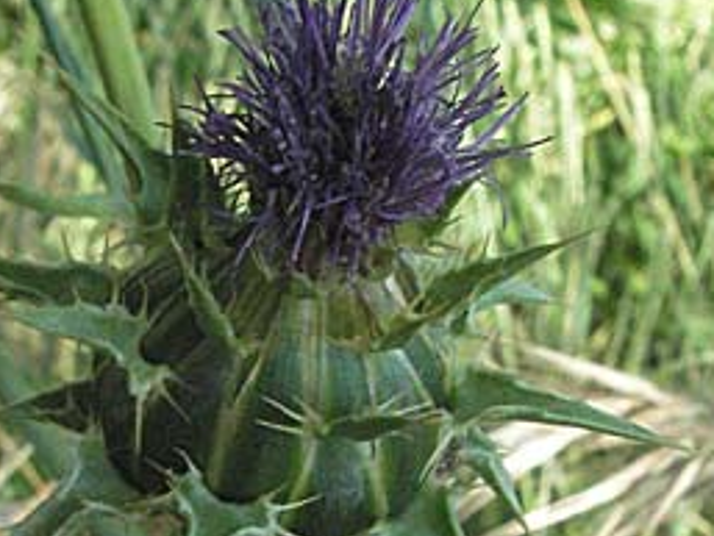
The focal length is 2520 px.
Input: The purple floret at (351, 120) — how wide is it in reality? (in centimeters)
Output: Around 3.4 centimeters.
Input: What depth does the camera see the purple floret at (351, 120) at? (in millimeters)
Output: Around 293 millimeters.
